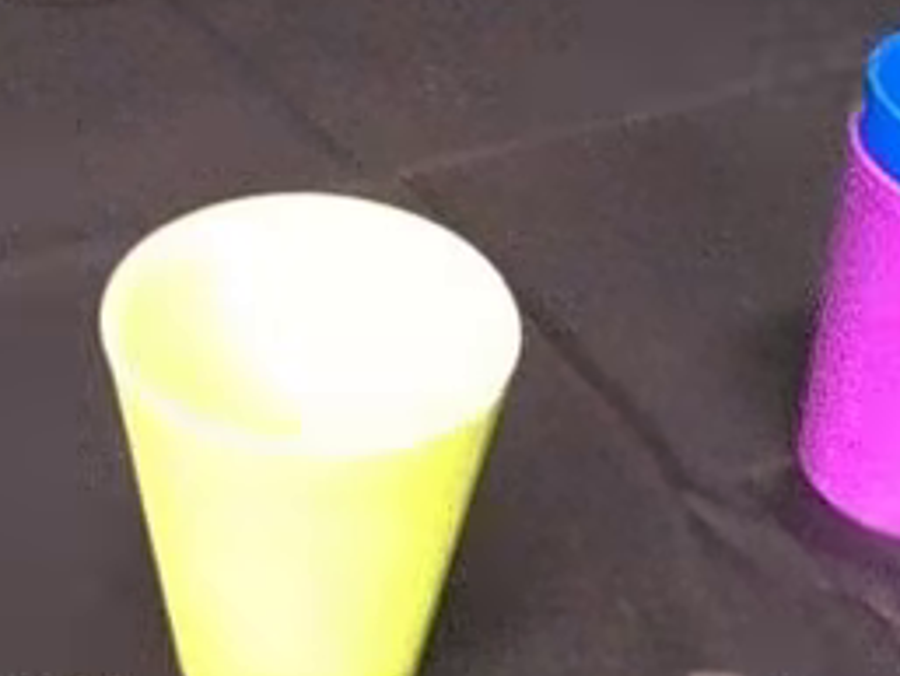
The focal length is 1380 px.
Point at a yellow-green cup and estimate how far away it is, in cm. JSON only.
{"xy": [313, 348], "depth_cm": 24.2}
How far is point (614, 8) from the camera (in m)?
0.49
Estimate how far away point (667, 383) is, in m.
0.33
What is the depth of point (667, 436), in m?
0.31
